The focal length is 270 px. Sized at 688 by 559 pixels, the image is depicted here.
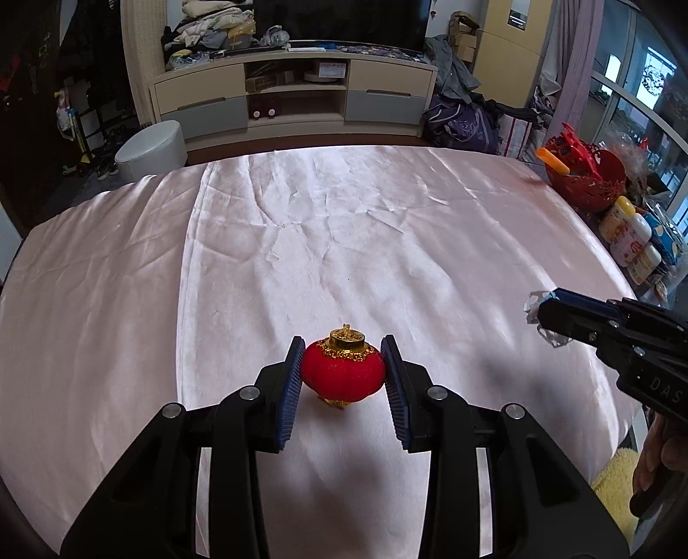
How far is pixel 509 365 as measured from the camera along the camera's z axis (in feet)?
0.609

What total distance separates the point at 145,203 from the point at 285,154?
8.28 inches

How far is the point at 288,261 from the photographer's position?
9.08 inches

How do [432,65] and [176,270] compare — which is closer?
[176,270]

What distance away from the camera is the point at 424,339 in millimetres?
197

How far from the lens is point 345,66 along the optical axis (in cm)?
102.4

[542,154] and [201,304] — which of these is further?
[542,154]

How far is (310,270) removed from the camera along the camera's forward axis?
22.7 cm

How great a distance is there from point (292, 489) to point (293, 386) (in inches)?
3.81

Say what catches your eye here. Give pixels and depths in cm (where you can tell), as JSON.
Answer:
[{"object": "white stool", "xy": [151, 148], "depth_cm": 71.8}, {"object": "TV cabinet", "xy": [297, 95], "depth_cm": 123.0}, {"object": "red basket", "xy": [587, 172]}, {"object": "pink satin cloth", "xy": [344, 241], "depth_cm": 25.2}, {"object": "small red lantern ornament", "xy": [343, 371], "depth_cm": 9.7}]

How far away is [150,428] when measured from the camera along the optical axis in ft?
0.176

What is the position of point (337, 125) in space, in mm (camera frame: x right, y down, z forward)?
(-41, -821, 1274)

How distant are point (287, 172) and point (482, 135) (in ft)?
4.771

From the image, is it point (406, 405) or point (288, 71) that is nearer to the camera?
point (406, 405)

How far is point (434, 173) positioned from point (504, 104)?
5.448ft

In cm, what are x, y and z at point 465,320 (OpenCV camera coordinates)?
(10.4, 3.7, 21.0)

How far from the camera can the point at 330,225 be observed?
0.863 feet

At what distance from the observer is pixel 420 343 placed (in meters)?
0.194
